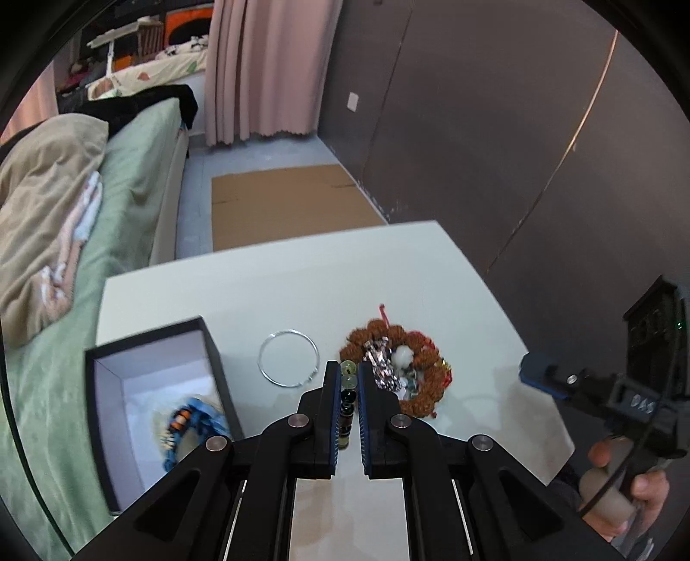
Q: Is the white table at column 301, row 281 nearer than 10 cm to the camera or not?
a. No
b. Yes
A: a.
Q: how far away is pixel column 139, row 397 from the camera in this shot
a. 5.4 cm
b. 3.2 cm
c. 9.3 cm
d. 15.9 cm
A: d.
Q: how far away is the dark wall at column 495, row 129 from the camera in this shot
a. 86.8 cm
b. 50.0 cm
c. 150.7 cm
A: b.
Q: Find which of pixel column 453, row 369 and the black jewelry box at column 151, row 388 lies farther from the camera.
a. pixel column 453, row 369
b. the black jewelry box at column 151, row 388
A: a.
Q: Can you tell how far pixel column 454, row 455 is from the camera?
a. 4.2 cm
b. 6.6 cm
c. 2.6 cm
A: b.
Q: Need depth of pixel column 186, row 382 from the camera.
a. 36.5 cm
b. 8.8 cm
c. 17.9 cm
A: c.
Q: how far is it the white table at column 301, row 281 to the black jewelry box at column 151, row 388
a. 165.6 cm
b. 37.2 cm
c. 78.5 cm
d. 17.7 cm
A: d.
